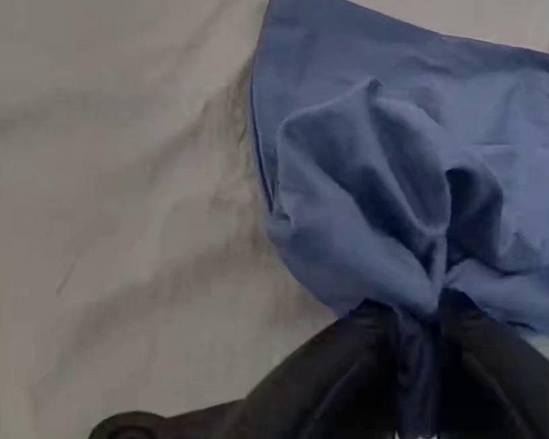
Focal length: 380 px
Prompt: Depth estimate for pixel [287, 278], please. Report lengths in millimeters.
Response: 198 mm.

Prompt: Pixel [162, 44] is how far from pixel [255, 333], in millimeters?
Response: 185 mm.

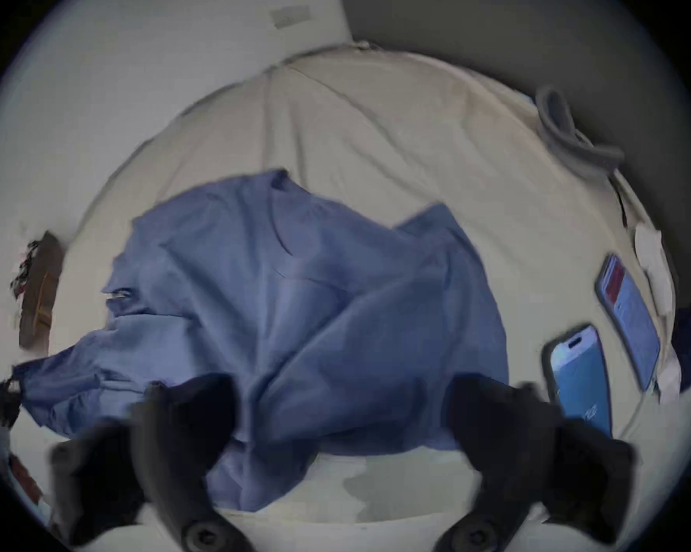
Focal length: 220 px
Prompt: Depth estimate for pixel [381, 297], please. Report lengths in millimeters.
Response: 182 mm.

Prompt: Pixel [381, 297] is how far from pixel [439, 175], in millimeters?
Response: 142 mm.

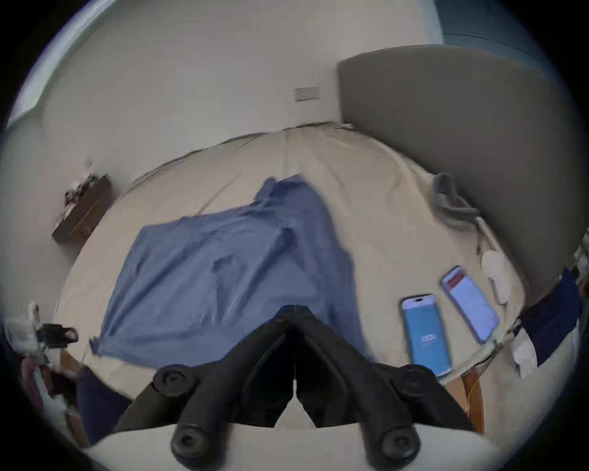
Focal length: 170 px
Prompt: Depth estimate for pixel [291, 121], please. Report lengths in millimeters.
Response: 1169 mm.

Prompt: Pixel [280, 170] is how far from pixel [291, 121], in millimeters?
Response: 834 mm.

